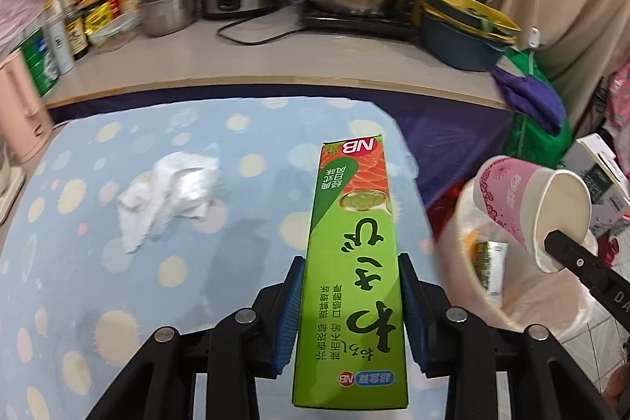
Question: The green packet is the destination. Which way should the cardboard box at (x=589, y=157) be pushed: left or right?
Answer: left

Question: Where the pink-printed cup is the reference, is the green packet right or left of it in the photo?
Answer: left

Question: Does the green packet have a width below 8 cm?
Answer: yes

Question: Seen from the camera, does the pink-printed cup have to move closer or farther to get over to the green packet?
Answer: closer

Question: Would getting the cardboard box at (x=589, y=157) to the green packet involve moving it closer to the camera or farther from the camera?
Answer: closer

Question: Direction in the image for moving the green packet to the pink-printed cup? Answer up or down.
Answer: up

